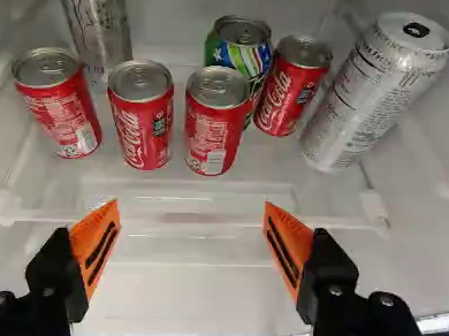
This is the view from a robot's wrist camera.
Q1. Estimate the tall silver can at 398,56's real width, not how big it looks in the image.
A1. Around 63 mm.

Q2. distance from camera to the green can at 240,40?
A2. Around 254 mm.

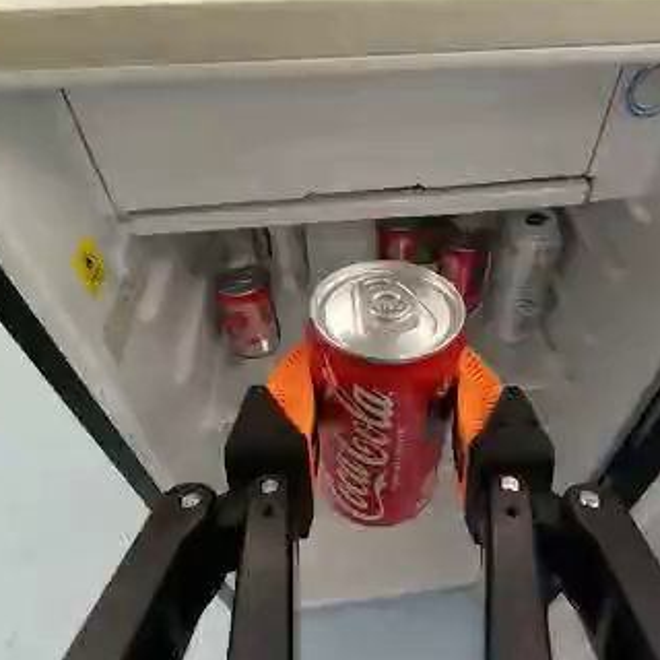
Q3. Estimate the red drink can at 250,324's real width, not how big it looks in the image.
A3. Around 53 mm.

Q4. distance from camera to the red drink can at 250,324?
A4. Around 517 mm.

